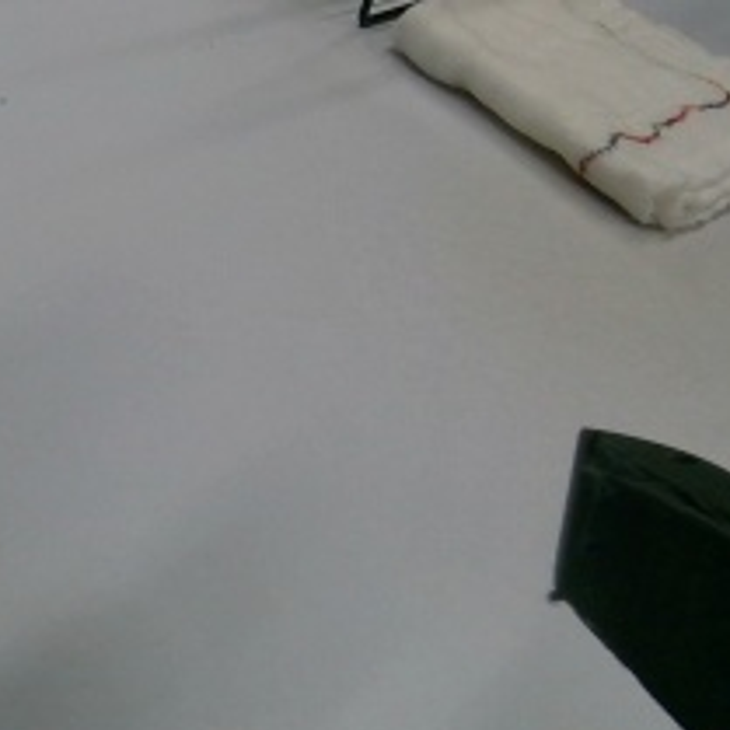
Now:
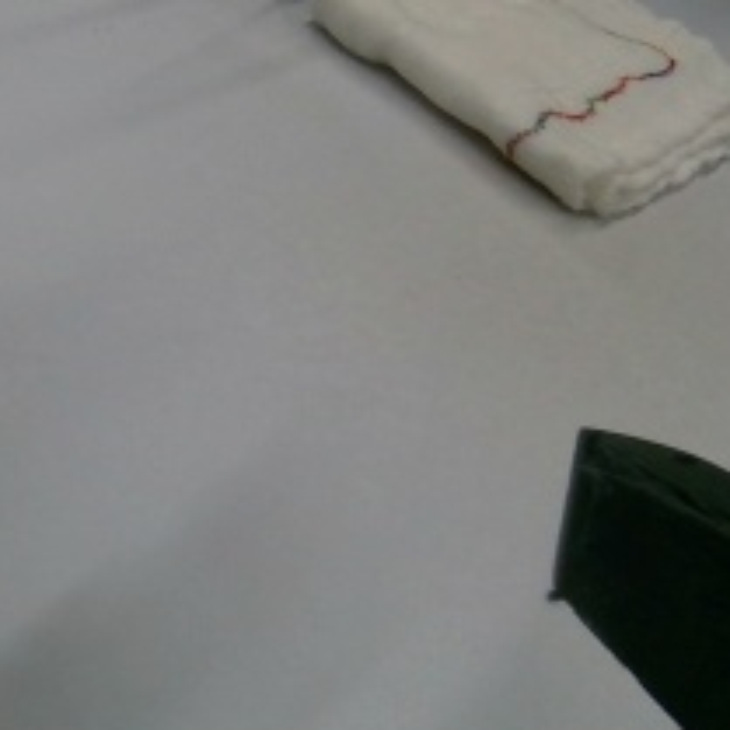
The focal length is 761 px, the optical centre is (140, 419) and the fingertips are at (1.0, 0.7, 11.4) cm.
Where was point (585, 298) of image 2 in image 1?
[654, 301]
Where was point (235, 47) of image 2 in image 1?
[323, 68]
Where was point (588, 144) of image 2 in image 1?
[656, 163]
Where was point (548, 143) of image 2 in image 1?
[619, 160]
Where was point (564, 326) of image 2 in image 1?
[636, 324]
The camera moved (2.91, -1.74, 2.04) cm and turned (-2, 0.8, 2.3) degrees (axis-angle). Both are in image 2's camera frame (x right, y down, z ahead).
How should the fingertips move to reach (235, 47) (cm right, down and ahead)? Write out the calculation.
Same point in image 1: (323, 68)
Lens distortion: small
With the camera's turn undone = (323, 68) rotated by (2, -0.8, -2.3) degrees = (300, 29)
Parallax in x = 300 - 235 = 65 px
Pixels from centre = 300 - 140 = 160 px
Depth = (focal length · move right - pixels from centre · move ahead) / parallax = (761 · 2.91 - 160 · 2.04) / 65 = (2214.51 - 326.4) / 65 = 1888.11 / 65 = 29.0 cm
Right of the camera ≈ 3.6 cm
Down from the camera ≈ -14.3 cm
From the fingertips = (right, down, depth) - fingertips = (3.6, -14.3, 29.0) - (1.0, 0.7, 11.4) = (2.6, -15.0, 17.6) cm
If I closed now, would that point be between the fingertips? no
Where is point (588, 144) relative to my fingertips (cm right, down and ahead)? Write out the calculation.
Same point in image 1: (656, 163)
Lens distortion: small
With the camera's turn undone = (656, 163) rotated by (2, -0.8, -2.3) degrees = (636, 115)
Parallax in x = 636 - 588 = 48 px
Pixels from centre = 636 - 140 = 496 px
Depth = (focal length · move right - pixels from centre · move ahead) / parallax = (761 · 2.91 - 496 · 2.04) / 48 = (2214.51 - 1011.84) / 48 = 1202.67 / 48 = 25.1 cm
Right of the camera ≈ 15.0 cm
Down from the camera ≈ -9.1 cm
From the fingertips = (right, down, depth) - fingertips = (15.0, -9.1, 25.1) - (1.0, 0.7, 11.4) = (14.0, -9.8, 13.7) cm
If I closed now, would that point be between the fingertips? no
